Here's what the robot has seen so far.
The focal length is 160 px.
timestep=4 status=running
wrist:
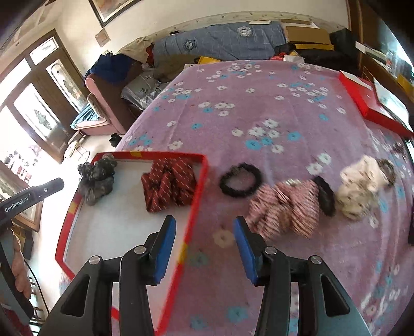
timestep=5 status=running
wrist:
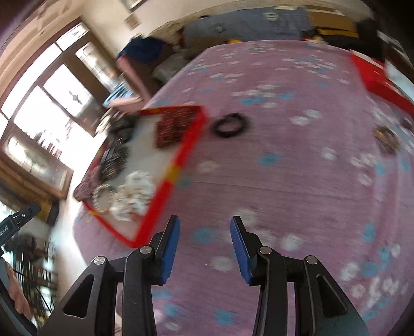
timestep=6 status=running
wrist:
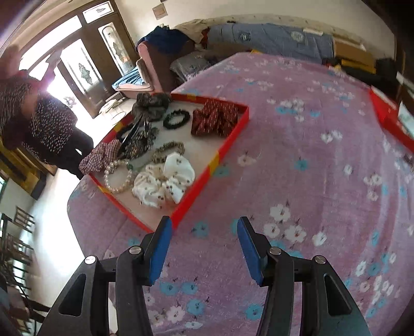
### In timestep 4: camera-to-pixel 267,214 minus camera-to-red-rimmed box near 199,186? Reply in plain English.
Looks like -0.048 meters.

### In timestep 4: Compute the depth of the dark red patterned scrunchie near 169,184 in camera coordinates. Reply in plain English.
About 0.206 meters.

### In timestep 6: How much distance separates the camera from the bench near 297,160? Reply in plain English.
Somewhere near 0.216 meters.

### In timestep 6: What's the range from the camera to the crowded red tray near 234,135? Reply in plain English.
0.250 meters or so.

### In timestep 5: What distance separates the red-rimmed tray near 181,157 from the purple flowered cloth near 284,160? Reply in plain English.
About 0.154 meters.

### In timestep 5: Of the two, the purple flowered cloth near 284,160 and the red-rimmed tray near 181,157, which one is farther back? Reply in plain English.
The red-rimmed tray is further.

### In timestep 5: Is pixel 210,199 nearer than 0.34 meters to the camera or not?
yes

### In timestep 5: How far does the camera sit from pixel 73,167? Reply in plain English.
About 2.569 meters.

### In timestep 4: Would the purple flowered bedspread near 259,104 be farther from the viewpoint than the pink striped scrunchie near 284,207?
yes

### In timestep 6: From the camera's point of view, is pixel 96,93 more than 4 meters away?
no

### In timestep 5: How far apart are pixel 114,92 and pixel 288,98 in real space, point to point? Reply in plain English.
approx 3.125 meters

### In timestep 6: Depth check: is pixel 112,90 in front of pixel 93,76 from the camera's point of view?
no

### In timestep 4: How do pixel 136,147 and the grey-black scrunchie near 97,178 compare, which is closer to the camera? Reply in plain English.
The grey-black scrunchie near 97,178 is closest.

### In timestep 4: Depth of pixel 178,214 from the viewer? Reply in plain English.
The depth is 0.215 meters.

